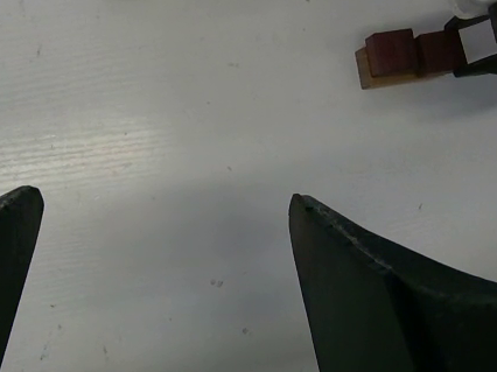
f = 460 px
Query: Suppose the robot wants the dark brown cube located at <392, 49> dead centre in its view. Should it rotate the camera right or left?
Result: right
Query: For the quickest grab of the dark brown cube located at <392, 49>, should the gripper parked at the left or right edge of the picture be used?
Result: right
